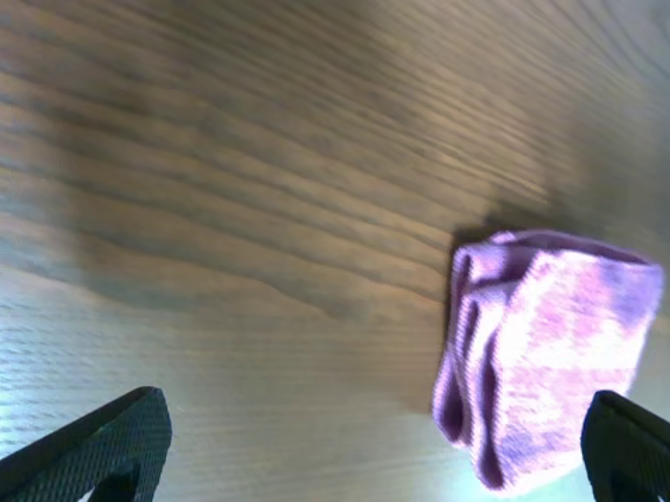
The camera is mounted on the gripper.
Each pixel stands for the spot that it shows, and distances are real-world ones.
From pixel (158,73) to pixel (275,112) it is 4.5 cm.
As the crow flies, pixel (56,392) to pixel (392,55) is 19.4 cm.
Measured from the camera, pixel (596,223) is 31.2 cm away.
The Euclidean distance from pixel (176,28) to pixel (596,223) measures 29.2 cm.
The distance from the camera to pixel (275,112) is 18.9 cm.
For pixel (639,212) versus pixel (392,55), the deeper object is pixel (639,212).
